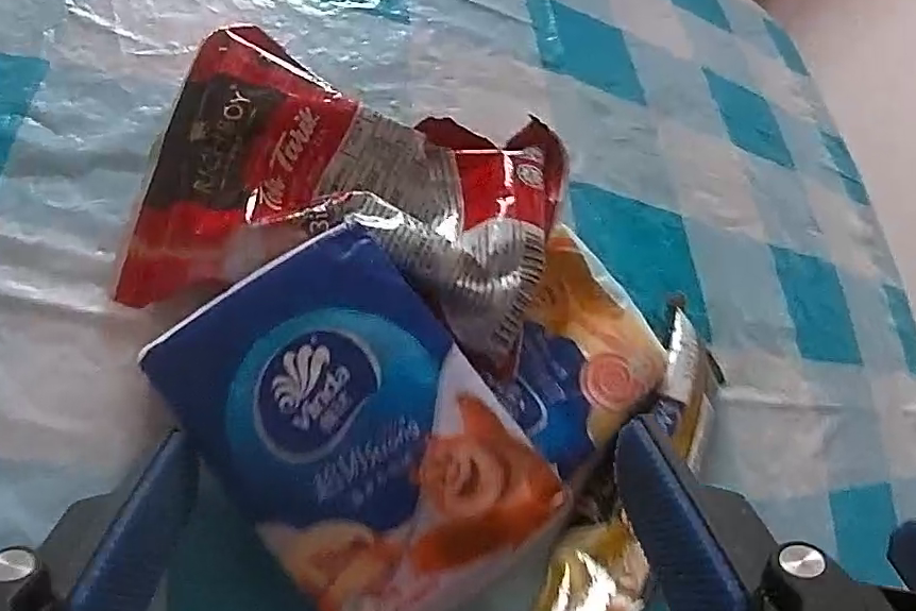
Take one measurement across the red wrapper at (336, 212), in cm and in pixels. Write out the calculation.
True size: about 9.4 cm
Edge pixels: (157, 154), (538, 278)
Apparent size = sqrt((538 - 157)^2 + (278 - 154)^2) = 401 px
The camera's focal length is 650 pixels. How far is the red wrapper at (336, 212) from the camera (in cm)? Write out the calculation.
Distance from the camera = focal length * true size / apparent size = 650 * 9.4 / 401 = 15.2 cm
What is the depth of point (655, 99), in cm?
27.7
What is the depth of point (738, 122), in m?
0.303
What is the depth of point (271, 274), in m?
0.124
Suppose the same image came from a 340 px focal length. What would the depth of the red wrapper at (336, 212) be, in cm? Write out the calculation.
Distance from the camera = focal length * true size / apparent size = 340 * 9.4 / 401 = 8.0 cm
